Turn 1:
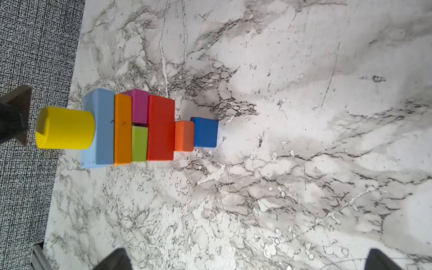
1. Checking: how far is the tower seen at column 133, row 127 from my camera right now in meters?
0.230
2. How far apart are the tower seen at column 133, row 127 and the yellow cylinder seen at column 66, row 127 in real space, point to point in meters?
0.050
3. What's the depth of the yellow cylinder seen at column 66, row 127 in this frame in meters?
0.197
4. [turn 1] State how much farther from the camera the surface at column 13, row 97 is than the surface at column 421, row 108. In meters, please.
0.029
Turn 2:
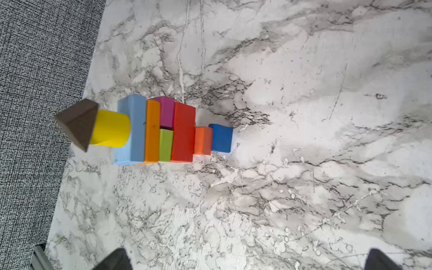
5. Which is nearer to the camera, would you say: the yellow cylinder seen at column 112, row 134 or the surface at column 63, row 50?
yellow cylinder seen at column 112, row 134
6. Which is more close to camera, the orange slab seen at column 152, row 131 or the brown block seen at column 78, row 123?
brown block
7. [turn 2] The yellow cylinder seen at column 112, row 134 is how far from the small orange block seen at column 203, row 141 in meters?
0.091
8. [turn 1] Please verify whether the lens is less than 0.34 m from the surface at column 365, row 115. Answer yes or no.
yes
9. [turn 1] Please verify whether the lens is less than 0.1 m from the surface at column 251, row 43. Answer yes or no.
no
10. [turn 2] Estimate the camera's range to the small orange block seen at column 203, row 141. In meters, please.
0.276
